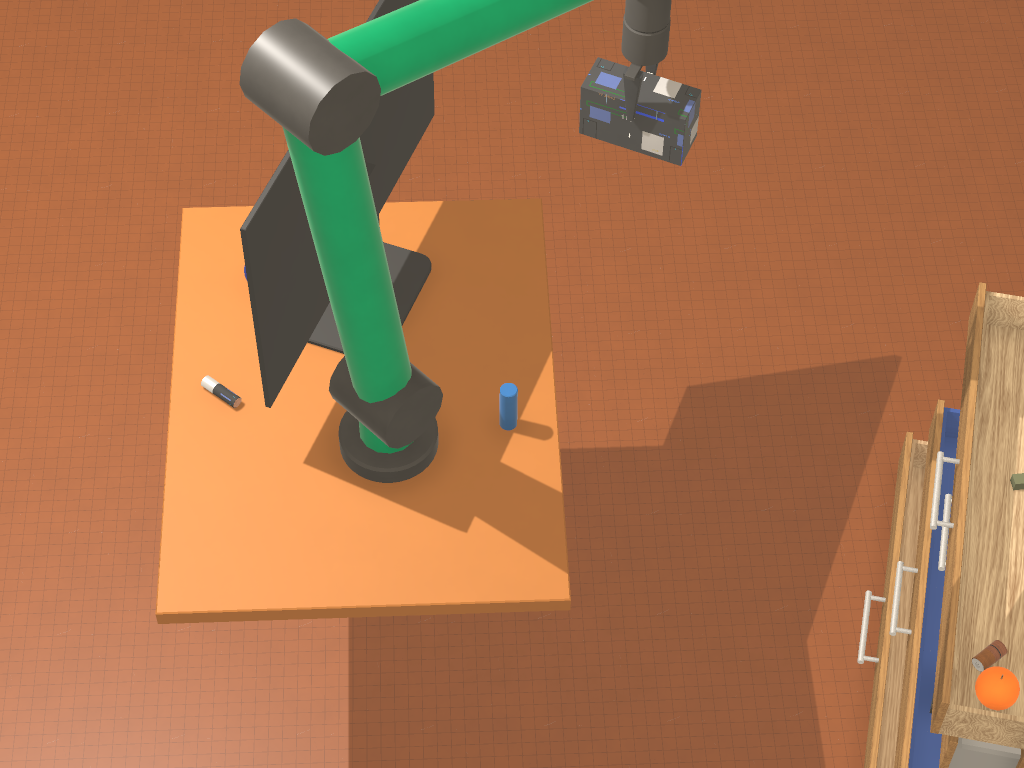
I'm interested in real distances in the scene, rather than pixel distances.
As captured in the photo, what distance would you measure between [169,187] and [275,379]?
1.493m

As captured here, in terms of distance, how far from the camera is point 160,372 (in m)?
3.992

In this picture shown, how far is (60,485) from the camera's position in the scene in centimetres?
383.2

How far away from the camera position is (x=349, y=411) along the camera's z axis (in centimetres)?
290.4

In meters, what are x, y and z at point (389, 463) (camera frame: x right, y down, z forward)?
(-0.174, 0.113, 2.940)

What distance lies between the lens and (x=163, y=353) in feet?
13.187

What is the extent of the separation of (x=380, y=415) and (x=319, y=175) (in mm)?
518

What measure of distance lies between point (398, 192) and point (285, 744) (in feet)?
4.170

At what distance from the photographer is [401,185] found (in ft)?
14.073

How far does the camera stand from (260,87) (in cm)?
231.8

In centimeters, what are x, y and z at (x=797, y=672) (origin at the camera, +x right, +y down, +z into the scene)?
(49.8, 50.4, 361.3)

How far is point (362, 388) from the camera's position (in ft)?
9.279

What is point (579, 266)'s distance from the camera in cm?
416.3

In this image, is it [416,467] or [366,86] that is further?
[416,467]

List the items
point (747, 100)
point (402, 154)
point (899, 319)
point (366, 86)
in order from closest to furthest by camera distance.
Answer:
1. point (366, 86)
2. point (402, 154)
3. point (899, 319)
4. point (747, 100)

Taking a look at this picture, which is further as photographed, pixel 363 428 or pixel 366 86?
pixel 363 428

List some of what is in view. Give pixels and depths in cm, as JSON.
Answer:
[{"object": "cylinder", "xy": [508, 406], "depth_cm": 297.0}]

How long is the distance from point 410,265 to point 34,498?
40.61 inches
